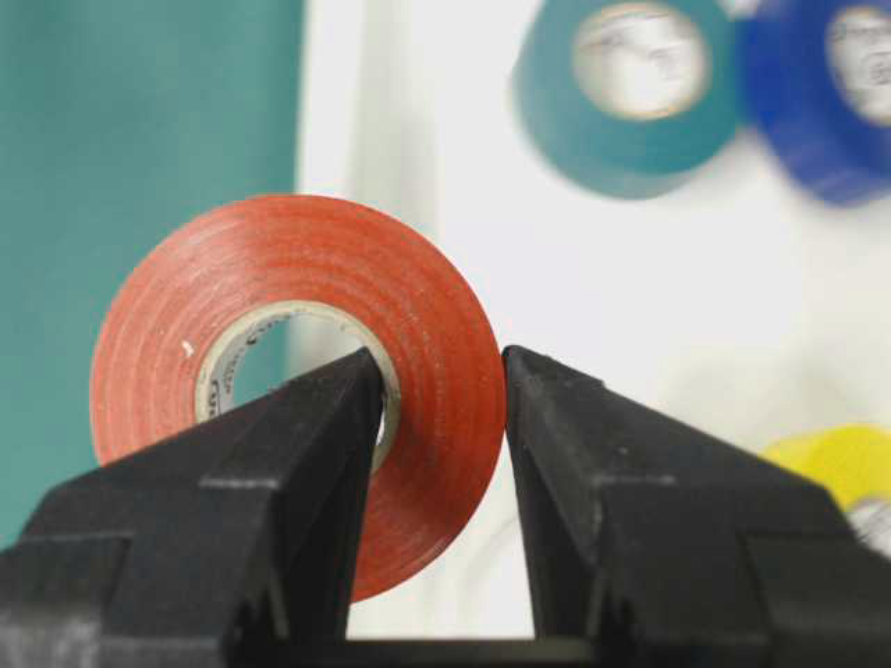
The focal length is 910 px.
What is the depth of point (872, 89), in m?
0.294
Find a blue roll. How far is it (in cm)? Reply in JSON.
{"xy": [815, 59], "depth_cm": 27.8}
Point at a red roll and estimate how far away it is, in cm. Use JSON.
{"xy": [283, 249], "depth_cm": 14.2}
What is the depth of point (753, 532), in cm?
8.0
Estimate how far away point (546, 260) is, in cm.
26.5
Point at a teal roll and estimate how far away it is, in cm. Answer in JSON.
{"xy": [627, 96], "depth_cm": 28.0}
